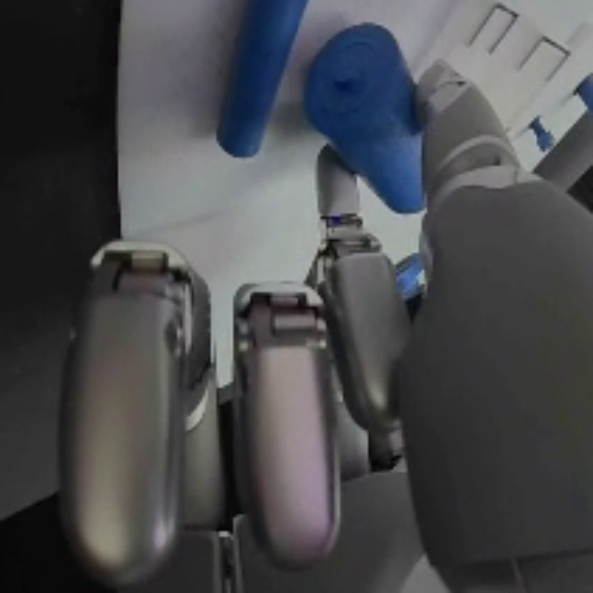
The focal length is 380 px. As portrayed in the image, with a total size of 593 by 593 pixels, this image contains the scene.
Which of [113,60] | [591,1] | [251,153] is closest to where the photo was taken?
[113,60]

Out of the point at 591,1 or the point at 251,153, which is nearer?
the point at 251,153

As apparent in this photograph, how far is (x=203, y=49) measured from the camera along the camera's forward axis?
3.71 inches

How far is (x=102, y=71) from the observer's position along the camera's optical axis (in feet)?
0.296

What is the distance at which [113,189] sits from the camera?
12.3cm

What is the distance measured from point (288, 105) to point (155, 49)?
51mm

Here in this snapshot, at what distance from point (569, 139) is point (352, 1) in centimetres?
38.7

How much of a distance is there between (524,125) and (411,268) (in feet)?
0.501

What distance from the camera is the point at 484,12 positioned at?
108 mm

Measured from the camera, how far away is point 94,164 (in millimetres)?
112

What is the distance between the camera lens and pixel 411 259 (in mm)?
339

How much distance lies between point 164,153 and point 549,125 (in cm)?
28.9

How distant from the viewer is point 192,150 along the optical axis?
122 mm

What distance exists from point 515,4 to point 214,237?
15.7 centimetres

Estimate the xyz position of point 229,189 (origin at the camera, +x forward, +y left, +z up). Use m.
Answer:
(0.147, 0.027, 0.032)

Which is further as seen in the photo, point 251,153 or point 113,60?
point 251,153

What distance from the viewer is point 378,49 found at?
4.13 inches

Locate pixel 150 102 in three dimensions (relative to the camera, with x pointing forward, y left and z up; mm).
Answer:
(100, 43, 41)

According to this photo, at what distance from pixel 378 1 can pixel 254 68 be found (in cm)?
4.8

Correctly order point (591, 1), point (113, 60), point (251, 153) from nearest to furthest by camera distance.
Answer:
point (113, 60), point (251, 153), point (591, 1)

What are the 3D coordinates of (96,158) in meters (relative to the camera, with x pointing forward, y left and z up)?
(0.110, 0.064, 0.031)

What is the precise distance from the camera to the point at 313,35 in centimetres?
10.6
